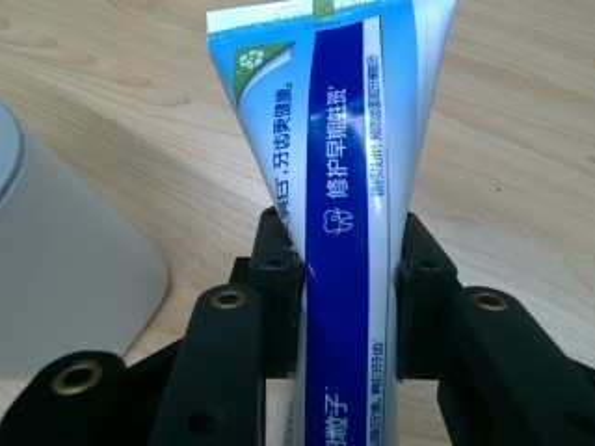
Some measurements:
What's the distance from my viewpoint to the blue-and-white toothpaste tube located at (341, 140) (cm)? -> ~8.4 centimeters
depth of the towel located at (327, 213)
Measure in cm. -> Towel not visible
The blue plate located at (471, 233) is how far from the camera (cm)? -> Not in frame
